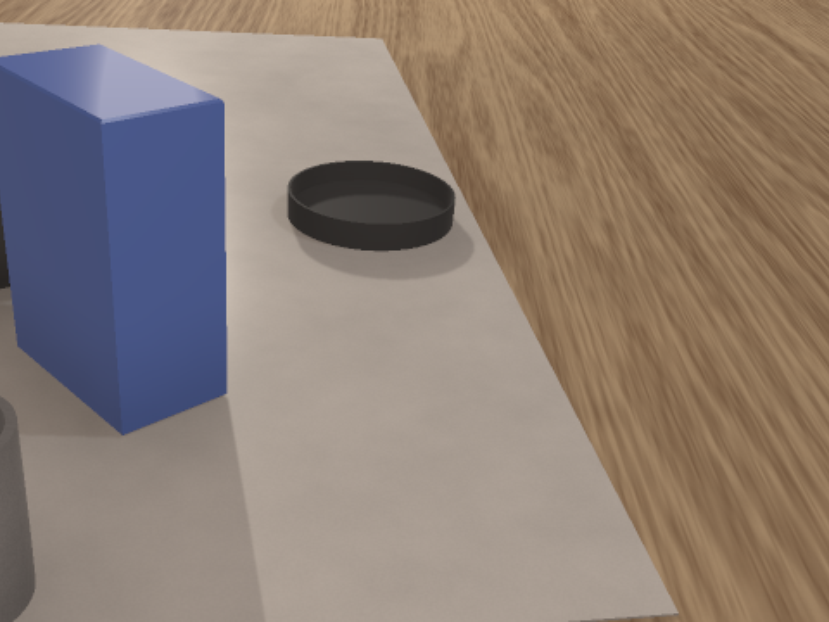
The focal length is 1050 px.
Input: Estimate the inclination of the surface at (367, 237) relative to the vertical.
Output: 1°
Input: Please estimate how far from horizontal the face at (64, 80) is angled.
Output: 0°
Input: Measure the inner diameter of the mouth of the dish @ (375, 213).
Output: 7 cm
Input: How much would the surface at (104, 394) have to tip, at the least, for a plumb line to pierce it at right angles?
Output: 90°
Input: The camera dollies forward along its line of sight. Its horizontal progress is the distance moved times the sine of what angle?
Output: 62°
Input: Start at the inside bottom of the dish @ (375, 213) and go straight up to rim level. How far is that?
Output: 1 cm
